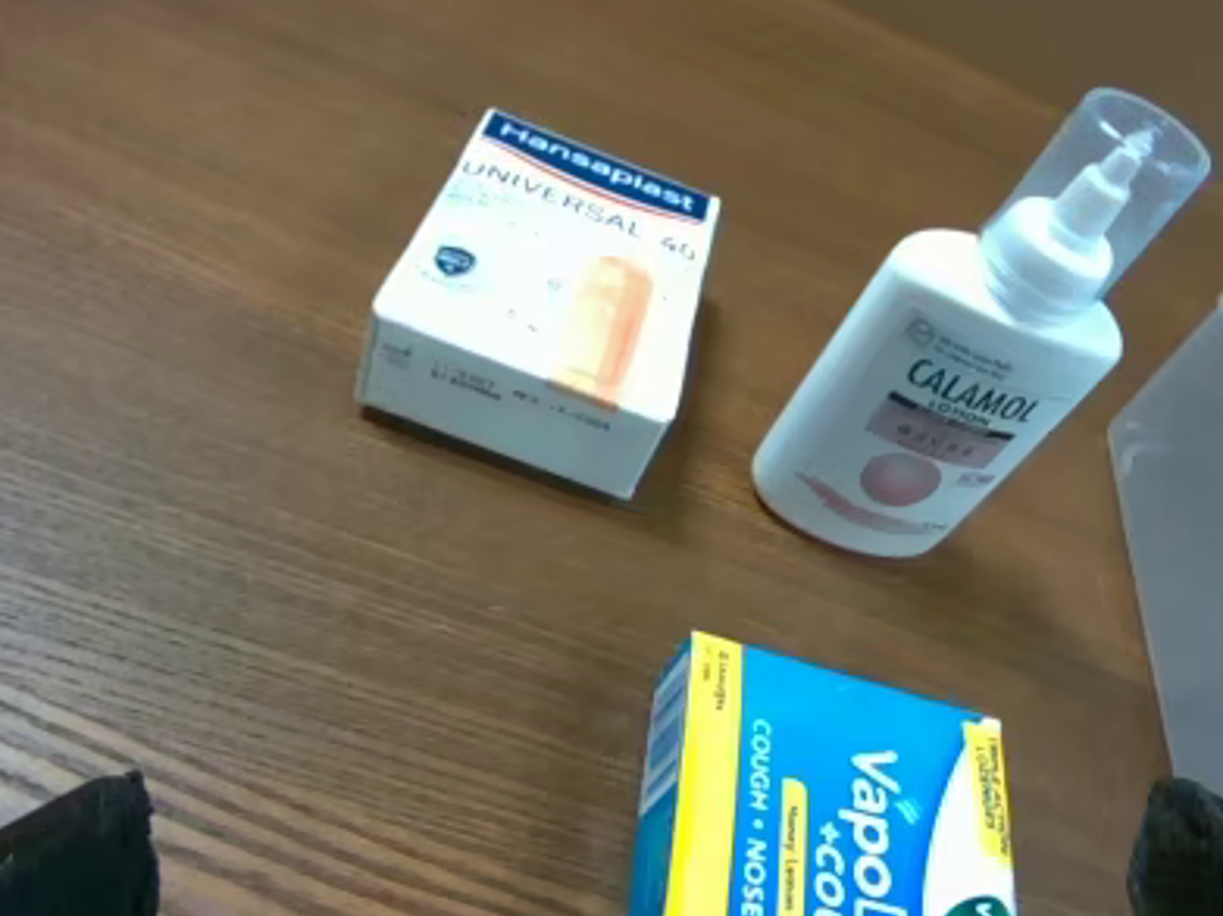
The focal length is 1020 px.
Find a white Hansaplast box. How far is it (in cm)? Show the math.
Pixel: (533, 317)
Edge pixels: (407, 249), (689, 352)
Apparent size = √((689 − 407)² + (352 − 249)²) = 300 px
True size ≈ 7.9 cm
Depth = focal length × true size ÷ apparent size = 1020 × 7.9 ÷ 300 = 26.9 cm
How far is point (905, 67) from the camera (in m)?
0.542
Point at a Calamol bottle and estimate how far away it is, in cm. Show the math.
Pixel: (971, 354)
Edge pixels: (796, 523), (1182, 122)
Apparent size = √((1182 − 796)² + (523 − 122)²) = 557 px
True size ≈ 14.0 cm
Depth = focal length × true size ÷ apparent size = 1020 × 14.0 ÷ 557 = 25.6 cm
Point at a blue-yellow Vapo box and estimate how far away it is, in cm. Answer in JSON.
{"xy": [824, 873], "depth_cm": 20.3}
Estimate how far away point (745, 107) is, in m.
0.454
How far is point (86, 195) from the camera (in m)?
0.292
